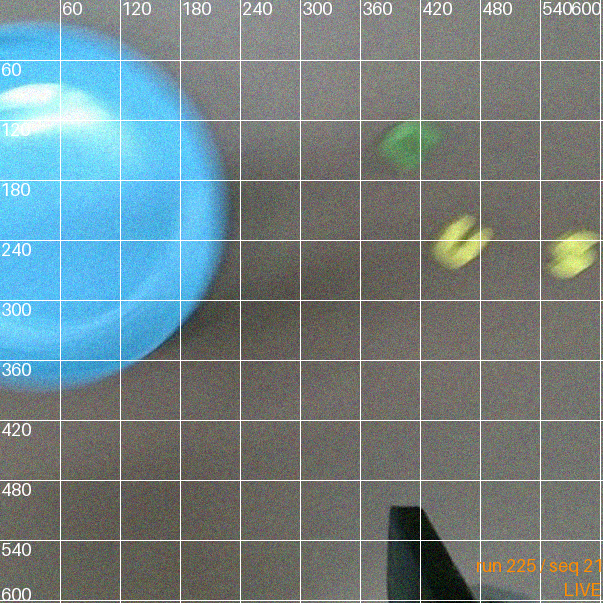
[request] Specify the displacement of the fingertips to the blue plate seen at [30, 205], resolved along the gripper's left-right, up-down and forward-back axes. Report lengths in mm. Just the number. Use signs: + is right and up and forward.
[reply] (-104, +76, +228)
